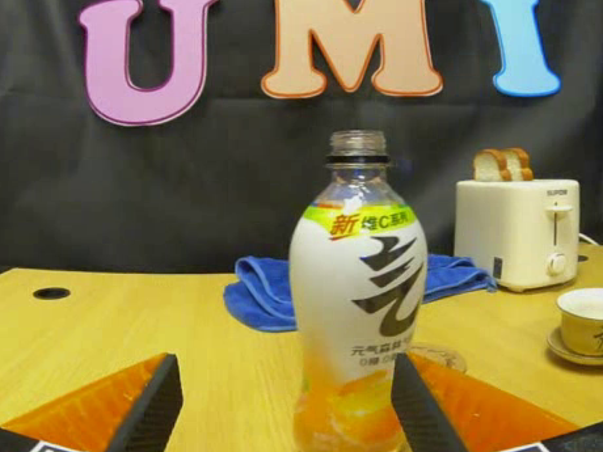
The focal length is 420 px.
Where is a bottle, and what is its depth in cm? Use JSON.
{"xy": [358, 240], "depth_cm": 16.6}
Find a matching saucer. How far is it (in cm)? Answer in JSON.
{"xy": [556, 345], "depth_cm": 29.7}
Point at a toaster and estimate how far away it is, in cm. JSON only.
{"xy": [515, 214], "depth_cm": 53.8}
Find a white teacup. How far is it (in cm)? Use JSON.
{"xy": [602, 312], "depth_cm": 27.3}
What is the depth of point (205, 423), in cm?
24.7
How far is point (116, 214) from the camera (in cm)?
78.8
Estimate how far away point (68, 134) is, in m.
0.774
